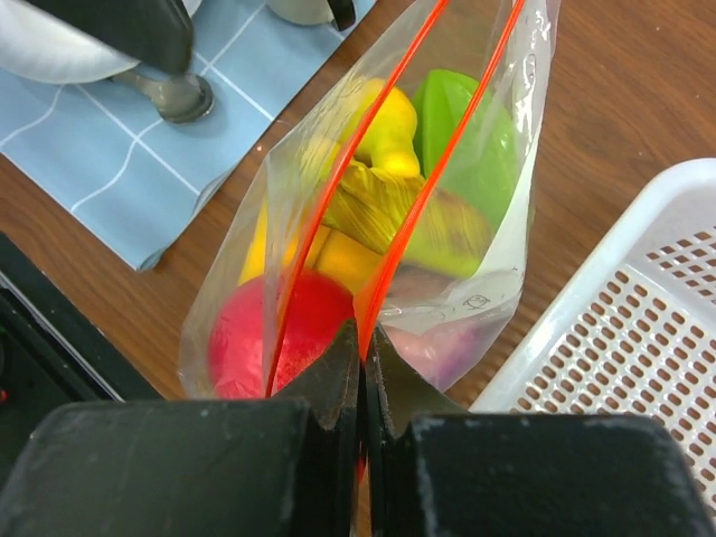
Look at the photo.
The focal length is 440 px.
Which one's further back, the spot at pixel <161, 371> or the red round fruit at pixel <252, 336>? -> spot at pixel <161, 371>
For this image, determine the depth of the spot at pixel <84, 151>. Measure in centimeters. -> 34.6
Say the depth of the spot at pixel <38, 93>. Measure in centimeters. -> 35.4
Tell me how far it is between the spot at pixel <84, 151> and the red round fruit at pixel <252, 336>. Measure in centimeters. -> 27.4
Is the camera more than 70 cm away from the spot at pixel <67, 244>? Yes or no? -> no
